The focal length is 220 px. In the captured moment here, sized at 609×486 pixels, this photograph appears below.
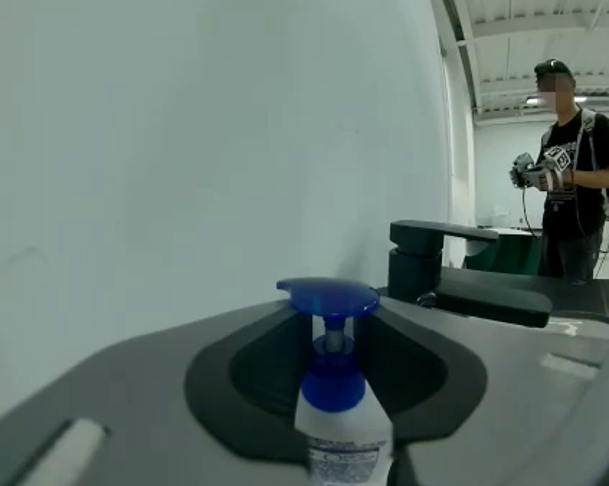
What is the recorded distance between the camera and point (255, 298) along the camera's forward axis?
0.129m

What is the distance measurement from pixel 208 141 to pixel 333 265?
0.441 ft

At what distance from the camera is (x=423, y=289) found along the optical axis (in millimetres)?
180

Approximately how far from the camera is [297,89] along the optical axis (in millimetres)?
124

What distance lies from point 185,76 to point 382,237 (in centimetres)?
24.3

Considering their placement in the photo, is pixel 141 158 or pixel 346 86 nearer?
pixel 141 158

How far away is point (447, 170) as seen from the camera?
1.961 feet

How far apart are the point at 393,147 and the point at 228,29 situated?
0.248 metres

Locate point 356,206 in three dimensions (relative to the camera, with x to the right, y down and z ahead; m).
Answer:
(0.049, -0.034, 0.200)

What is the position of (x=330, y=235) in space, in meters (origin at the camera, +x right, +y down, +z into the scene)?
(0.021, -0.006, 0.175)

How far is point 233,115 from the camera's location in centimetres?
9.8

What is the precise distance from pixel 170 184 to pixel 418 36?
0.646 meters

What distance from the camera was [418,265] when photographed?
179mm

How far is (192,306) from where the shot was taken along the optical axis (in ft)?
0.331

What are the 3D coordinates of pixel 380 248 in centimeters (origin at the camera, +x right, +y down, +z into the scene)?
(9.1, 0.8, 25.1)

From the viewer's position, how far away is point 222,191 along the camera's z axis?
0.103 metres

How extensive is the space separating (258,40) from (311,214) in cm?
12.0

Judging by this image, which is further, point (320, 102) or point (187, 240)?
point (320, 102)

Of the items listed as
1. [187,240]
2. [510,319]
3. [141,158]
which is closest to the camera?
[141,158]

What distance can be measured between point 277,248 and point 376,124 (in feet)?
0.622

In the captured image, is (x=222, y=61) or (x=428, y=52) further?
(x=428, y=52)

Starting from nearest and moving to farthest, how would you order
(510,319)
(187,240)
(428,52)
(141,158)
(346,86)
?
(141,158) < (187,240) < (510,319) < (346,86) < (428,52)

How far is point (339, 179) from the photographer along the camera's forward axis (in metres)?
0.174
